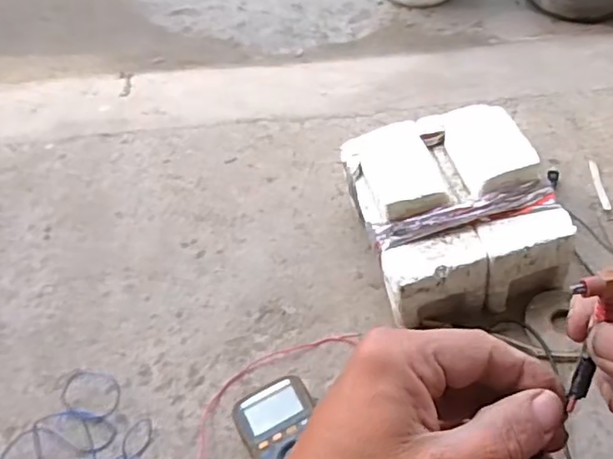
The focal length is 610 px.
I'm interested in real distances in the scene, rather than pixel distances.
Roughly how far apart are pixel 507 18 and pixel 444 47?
0.19 metres

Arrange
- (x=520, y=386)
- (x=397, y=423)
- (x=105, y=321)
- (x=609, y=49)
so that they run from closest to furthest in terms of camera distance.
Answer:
(x=397, y=423), (x=520, y=386), (x=105, y=321), (x=609, y=49)

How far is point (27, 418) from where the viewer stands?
2.812 ft

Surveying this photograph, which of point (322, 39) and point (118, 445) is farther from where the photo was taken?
point (322, 39)

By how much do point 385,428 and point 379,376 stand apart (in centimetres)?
1.9

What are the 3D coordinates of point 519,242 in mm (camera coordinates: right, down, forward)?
(278, 18, 755)

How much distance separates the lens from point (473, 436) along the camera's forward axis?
0.22 metres

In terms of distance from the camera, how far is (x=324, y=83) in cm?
125.1

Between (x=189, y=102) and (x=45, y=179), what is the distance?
0.955 feet

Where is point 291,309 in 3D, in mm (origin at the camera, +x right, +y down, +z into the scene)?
(-13, 114, 903)

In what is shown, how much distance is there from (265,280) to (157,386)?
0.666 ft

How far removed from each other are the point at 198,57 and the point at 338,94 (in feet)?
1.34

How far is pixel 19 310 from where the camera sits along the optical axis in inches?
38.71

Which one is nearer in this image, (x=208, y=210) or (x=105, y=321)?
(x=105, y=321)

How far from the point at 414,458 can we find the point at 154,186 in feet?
3.12

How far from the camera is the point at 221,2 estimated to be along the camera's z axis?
5.188ft

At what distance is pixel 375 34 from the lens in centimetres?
141.3

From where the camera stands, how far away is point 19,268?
104.0 cm

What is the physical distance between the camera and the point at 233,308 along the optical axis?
921 millimetres

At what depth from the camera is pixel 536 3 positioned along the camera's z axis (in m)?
1.39

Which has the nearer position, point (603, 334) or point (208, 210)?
point (603, 334)

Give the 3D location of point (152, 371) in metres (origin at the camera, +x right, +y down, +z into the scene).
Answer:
(-0.190, 0.186, 0.871)

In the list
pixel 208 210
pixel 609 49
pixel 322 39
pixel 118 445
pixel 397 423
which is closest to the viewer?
pixel 397 423
